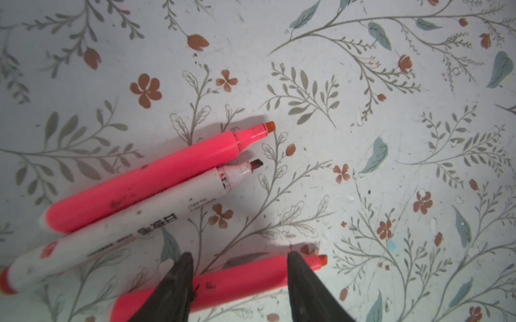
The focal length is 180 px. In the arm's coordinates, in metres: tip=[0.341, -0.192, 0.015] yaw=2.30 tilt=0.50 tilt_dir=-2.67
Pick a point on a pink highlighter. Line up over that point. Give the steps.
Pink highlighter: at (104, 199)
Going straight down, the gripper lands at: (238, 250)
Offset right in the picture ≈ -0.065 m
Offset up in the picture ≈ 0.034 m
Picture right, in the arm's axes = (cos(yaw), sin(yaw)) = (cos(2.30), sin(2.30)) = (-0.666, 0.746)
Picture up, in the arm's axes = (-sin(yaw), cos(yaw)) = (-0.746, -0.666)
Move = offset right × picture right + offset up × picture up = -0.065 × (-0.666, 0.746) + 0.034 × (-0.746, -0.666) = (0.018, -0.071) m
Goal = tip + move = (0.341, -0.192) + (0.018, -0.071) = (0.359, -0.263) m
Length of the move = √(0.018² + (-0.071)²) = 0.073 m
Lined up before moving (within 0.02 m)? 0.073 ≥ 0.02, so no
